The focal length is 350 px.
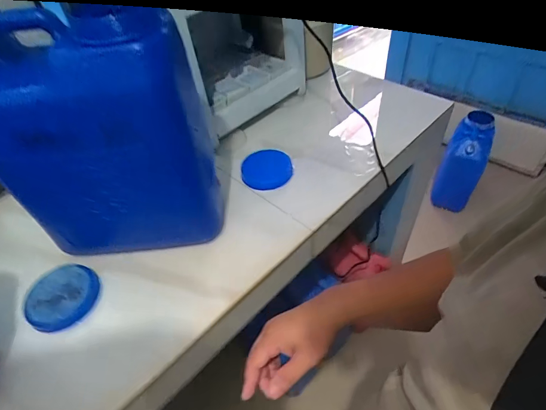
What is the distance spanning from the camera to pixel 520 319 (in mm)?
225

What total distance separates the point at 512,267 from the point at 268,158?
24.37 inches

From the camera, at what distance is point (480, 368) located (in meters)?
0.232

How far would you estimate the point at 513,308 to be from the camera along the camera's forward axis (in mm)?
236

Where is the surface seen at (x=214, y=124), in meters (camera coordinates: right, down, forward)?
(-0.151, -0.208, 0.888)

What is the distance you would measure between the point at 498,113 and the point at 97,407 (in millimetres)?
2021

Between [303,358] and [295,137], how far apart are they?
2.952 feet

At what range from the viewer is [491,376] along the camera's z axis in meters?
0.221

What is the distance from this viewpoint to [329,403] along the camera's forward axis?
62.27 inches

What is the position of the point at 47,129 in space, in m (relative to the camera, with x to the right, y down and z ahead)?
(-0.334, -0.111, 0.511)

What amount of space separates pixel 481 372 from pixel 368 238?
1.038 meters

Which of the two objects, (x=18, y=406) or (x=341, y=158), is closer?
(x=18, y=406)

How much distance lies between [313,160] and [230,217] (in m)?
0.249

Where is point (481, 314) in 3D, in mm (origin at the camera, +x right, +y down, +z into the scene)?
(156, 82, 259)

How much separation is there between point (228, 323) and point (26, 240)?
485 mm

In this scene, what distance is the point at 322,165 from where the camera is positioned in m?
0.837

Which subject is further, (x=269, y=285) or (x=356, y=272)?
(x=356, y=272)

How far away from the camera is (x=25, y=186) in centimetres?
54.8

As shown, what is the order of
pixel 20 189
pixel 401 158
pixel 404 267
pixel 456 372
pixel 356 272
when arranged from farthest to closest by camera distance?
pixel 356 272 > pixel 401 158 > pixel 20 189 > pixel 404 267 > pixel 456 372

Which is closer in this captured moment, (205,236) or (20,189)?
(20,189)

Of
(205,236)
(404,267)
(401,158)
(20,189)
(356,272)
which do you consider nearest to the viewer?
(404,267)

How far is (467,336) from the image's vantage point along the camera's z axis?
10.12 inches

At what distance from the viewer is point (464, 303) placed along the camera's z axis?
29.0 cm
